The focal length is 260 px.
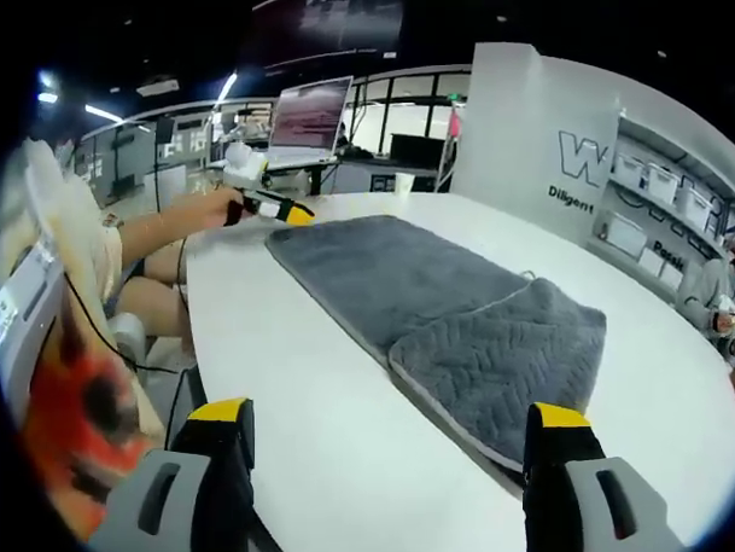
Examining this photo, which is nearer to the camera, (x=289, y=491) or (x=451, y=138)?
(x=289, y=491)

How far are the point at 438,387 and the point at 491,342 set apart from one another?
9.4 centimetres

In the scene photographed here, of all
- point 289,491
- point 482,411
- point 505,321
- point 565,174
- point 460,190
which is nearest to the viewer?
point 289,491

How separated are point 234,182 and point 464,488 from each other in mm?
475

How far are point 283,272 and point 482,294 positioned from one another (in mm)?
284

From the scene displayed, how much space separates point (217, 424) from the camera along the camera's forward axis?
0.073 m

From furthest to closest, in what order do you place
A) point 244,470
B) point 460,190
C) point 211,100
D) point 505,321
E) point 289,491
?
point 211,100
point 460,190
point 505,321
point 289,491
point 244,470

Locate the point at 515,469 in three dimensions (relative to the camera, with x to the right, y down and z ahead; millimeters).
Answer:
(105, 138, 121)

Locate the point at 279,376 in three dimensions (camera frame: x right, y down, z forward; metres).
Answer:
(-0.076, 0.084, 0.198)

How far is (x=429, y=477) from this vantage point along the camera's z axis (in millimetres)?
130

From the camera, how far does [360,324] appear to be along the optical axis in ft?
0.852

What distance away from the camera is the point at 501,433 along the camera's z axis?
0.151 meters

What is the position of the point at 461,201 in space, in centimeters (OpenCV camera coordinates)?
(41.4, -33.8, 105.3)

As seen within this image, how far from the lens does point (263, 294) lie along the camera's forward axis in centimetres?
30.0

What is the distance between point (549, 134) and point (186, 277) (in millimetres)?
2978

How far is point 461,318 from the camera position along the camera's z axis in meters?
0.275

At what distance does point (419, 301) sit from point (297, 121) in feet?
2.322

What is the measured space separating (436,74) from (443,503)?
4564 mm

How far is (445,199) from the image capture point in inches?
39.24

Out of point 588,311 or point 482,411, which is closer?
point 482,411

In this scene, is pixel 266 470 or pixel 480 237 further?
pixel 480 237

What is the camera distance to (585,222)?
1.804m

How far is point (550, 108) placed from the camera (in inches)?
66.30
